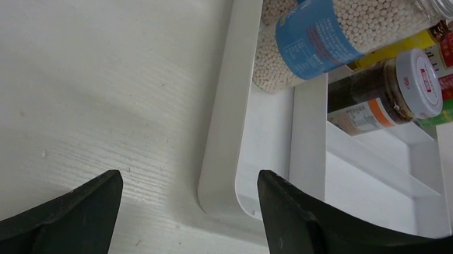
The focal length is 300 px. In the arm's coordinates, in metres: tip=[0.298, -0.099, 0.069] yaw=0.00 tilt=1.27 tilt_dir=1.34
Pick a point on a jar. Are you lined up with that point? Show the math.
Jar: at (395, 92)
Going straight down, the gripper lands at: (138, 192)
Error right in the picture ≈ 0.183 m
Error up in the picture ≈ 0.086 m
Picture right, in the arm's axes = (cos(yaw), sin(yaw)) = (cos(0.00), sin(0.00)) = (1.000, 0.000)
Picture up, in the arm's axes = (-sin(yaw), cos(yaw)) = (0.000, 1.000)
Move = error right · picture right + error up · picture up = 0.183 · (1.000, 0.000) + 0.086 · (0.000, 1.000) = (0.183, 0.086) m
Goal = tip + move = (0.298, -0.099) + (0.183, 0.086) = (0.481, -0.013) m
Distance to move = √(0.183² + 0.086²) = 0.202 m
Lined up (within 0.02 m)? 0.202 ≥ 0.02, so no
